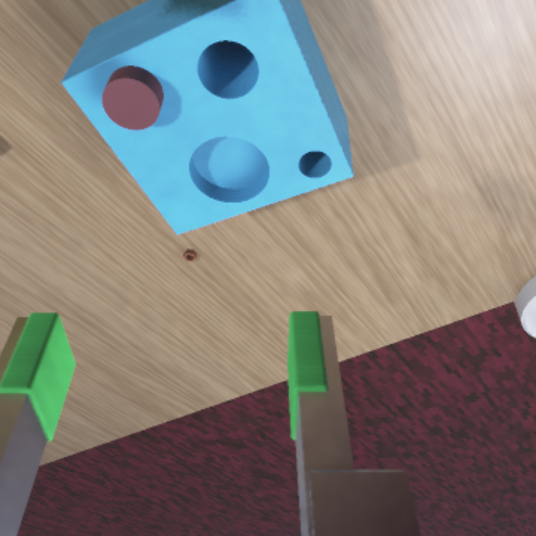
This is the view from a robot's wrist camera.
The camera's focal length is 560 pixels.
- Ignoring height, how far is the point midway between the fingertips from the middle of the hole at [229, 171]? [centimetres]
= 6.5
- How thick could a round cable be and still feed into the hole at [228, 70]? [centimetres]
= 3.1
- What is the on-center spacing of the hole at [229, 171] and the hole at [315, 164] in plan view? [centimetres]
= 5.0
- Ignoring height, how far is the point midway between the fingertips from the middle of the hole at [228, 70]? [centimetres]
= 0.4
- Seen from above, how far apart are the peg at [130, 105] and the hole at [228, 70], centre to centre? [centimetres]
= 5.0
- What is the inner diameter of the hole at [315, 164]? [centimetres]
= 1.9
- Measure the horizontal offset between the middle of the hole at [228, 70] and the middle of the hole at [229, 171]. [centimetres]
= 6.2
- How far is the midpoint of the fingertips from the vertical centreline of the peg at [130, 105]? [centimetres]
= 5.1
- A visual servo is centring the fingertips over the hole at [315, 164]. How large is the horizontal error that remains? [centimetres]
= 7.6
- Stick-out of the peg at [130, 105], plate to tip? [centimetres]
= 1.3
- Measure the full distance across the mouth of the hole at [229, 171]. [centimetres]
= 4.7
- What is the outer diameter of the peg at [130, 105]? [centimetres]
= 2.9
